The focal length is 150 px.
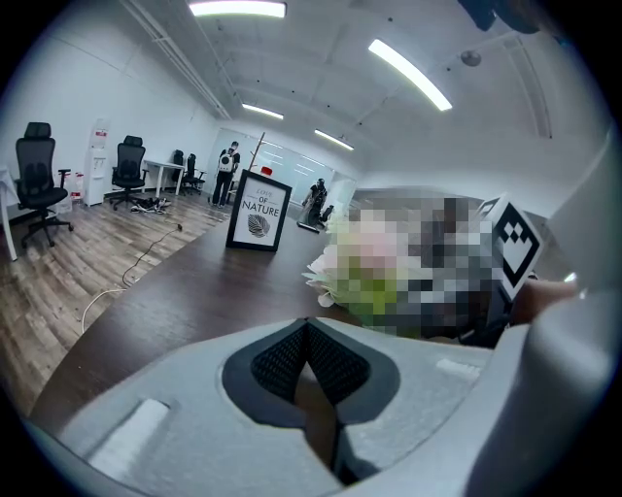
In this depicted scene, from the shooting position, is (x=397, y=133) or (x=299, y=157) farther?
(x=299, y=157)

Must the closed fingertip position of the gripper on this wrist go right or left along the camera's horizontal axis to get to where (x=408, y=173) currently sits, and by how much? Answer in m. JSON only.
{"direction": "right", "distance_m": 2.421}

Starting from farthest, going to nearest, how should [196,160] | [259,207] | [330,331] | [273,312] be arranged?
1. [196,160]
2. [259,207]
3. [273,312]
4. [330,331]

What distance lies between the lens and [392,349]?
6.1 cm

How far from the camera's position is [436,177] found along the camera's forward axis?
221.7cm

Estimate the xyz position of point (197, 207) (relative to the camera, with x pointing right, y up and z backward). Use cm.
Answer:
(-256.4, 92.2, -292.2)

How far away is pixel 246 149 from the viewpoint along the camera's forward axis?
4.074 m

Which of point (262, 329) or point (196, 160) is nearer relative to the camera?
point (262, 329)

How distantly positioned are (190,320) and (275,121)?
5583mm

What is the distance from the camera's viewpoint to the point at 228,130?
3.815 m

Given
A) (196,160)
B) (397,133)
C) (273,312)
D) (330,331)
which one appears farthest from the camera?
(196,160)

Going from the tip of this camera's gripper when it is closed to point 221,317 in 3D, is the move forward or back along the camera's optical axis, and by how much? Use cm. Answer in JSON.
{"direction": "forward", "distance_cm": 6.5}

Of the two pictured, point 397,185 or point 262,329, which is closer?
point 262,329

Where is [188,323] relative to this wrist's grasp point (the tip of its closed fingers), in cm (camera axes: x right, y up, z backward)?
(-15.8, -4.4, -3.2)

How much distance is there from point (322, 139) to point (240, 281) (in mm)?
5241

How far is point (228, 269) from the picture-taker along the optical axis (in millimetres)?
282

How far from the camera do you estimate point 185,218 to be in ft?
7.052

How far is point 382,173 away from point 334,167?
59.96 inches

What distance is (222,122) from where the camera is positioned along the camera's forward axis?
367.6 cm

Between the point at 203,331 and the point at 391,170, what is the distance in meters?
4.678

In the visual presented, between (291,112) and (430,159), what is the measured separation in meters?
4.070

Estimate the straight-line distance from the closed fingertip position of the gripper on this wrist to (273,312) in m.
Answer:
0.145

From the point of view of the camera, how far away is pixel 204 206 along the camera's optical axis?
3156 mm

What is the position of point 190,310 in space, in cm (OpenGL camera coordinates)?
(-15.9, -8.7, -16.1)

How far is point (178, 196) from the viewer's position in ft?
10.066

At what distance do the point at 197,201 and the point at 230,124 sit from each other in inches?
115.03

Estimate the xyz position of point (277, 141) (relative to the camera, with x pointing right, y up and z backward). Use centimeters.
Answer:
(-96.1, 338.5, -408.4)
